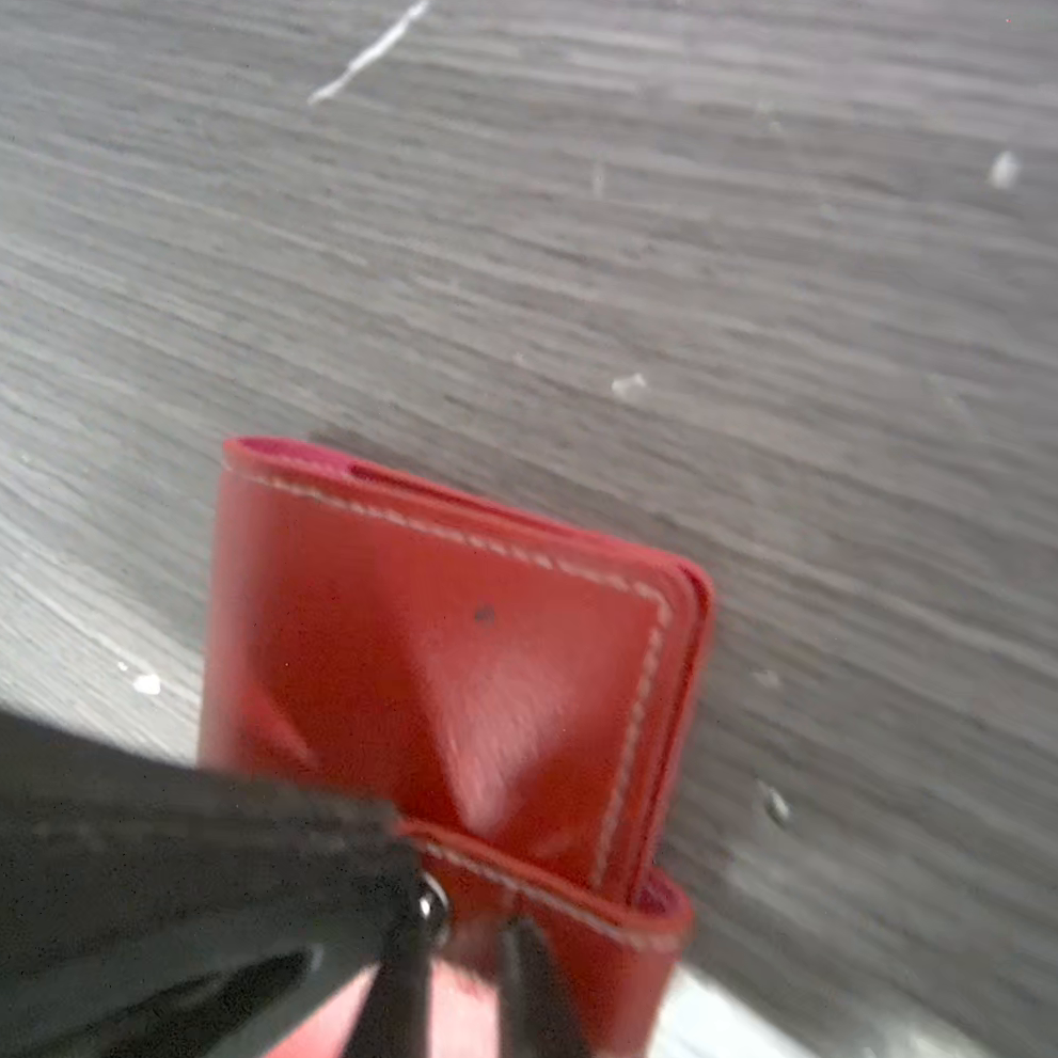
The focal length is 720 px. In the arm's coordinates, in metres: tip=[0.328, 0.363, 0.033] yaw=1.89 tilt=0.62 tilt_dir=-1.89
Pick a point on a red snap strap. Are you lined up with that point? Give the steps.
Red snap strap: at (596, 926)
Going straight down, the gripper lands at: (486, 948)
Error right in the image ≈ 0.016 m
Error up in the image ≈ 0.010 m
Image right, in the arm's axes = (cos(yaw), sin(yaw)) = (cos(1.89), sin(1.89)) = (-0.314, 0.949)
Image up, in the arm's axes = (-sin(yaw), cos(yaw)) = (-0.949, -0.314)
Move = error right × image right + error up × image up = 0.016 × (-0.314, 0.949) + 0.010 × (-0.949, -0.314) = (-0.015, 0.012) m
Goal = tip + move = (0.328, 0.363) + (-0.015, 0.012) = (0.313, 0.375) m
Distance to move = √((-0.015)² + 0.012²) = 0.019 m
Lined up (within 0.02 m)? 0.019 < 0.02, so yes
